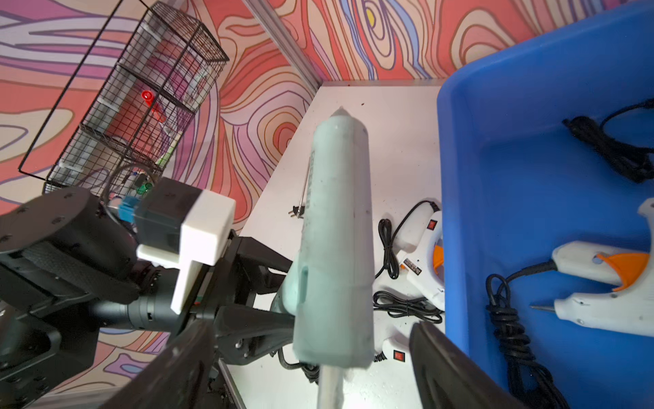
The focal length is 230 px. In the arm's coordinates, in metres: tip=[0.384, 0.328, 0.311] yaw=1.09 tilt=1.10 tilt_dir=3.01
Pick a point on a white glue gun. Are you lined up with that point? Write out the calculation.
White glue gun: pixel (421, 261)
Spot straight below the gripper: (439, 344)
Error right in the image: about 0.003 m
Error up in the image: about 0.098 m
Image right, in the arm's axes = (cos(yaw), sin(yaw)) = (cos(1.09), sin(1.09)) = (0.462, 0.887)
Image up, in the arm's axes = (-sin(yaw), cos(yaw)) = (-0.887, 0.462)
Move = error right * image right + error up * image up = 0.003 * (0.462, 0.887) + 0.098 * (-0.887, 0.462) = (-0.086, 0.048) m
New position = tip + move = (0.384, 0.328) + (-0.086, 0.048) = (0.298, 0.376) m
Distance to move = sqrt((-0.086)^2 + 0.048^2) = 0.098 m
Lined up (within 0.02 m)? 0.098 >= 0.02, so no
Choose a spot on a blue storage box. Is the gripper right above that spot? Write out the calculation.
Blue storage box: pixel (534, 193)
Spot straight below the gripper: (439, 344)
Error right in the image: about 0.158 m
Error up in the image: about 0.165 m
Image right, in the arm's axes = (cos(yaw), sin(yaw)) = (cos(1.09), sin(1.09)) = (0.462, 0.887)
Image up, in the arm's axes = (-sin(yaw), cos(yaw)) = (-0.887, 0.462)
Move = error right * image right + error up * image up = 0.158 * (0.462, 0.887) + 0.165 * (-0.887, 0.462) = (-0.073, 0.216) m
New position = tip + move = (0.384, 0.328) + (-0.073, 0.216) = (0.311, 0.544) m
Distance to move = sqrt((-0.073)^2 + 0.216^2) = 0.228 m
Lined up (within 0.02 m)? 0.228 >= 0.02, so no
